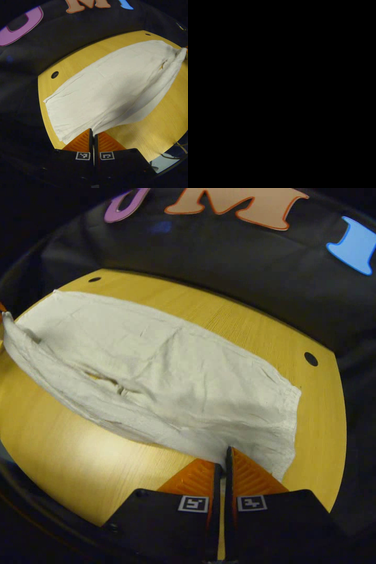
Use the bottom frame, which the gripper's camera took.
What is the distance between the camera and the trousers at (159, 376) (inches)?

10.0 in.

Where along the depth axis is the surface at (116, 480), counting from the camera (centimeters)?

17.1 cm.

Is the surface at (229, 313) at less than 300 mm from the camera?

No.

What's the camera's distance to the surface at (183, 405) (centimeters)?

23.4 cm.

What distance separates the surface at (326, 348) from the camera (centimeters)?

43.0 cm.

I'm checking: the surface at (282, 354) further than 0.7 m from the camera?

No.

